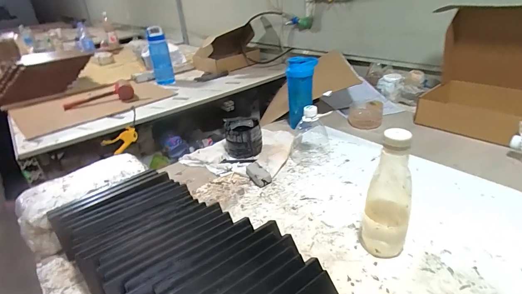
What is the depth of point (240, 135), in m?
0.826
